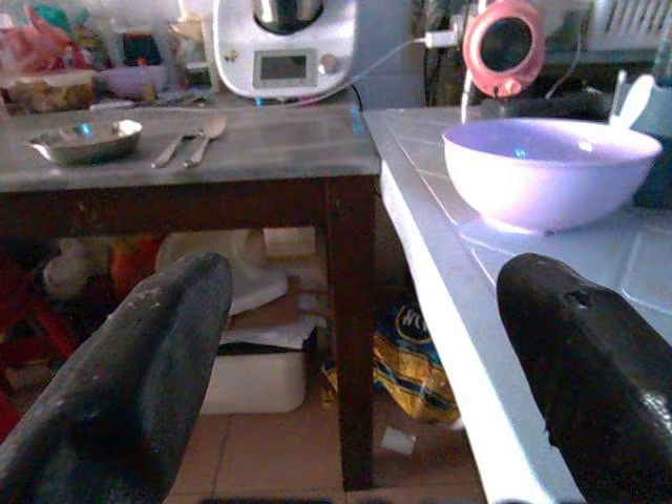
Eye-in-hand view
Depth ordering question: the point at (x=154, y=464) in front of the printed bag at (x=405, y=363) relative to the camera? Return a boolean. True
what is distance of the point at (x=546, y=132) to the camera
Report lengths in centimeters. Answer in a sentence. The estimated depth of the point at (x=546, y=132) from the camera is 36.2 cm.
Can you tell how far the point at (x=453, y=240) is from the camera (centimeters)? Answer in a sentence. The range from the camera to the point at (x=453, y=240) is 29.9 cm.
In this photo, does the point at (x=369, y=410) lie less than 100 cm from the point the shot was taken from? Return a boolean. True
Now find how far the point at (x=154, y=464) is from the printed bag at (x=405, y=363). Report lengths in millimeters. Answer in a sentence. The printed bag at (x=405, y=363) and the point at (x=154, y=464) sit about 881 mm from each other.
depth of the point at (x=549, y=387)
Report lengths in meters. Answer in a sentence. In camera coordinates, the point at (x=549, y=387) has a depth of 0.078 m.
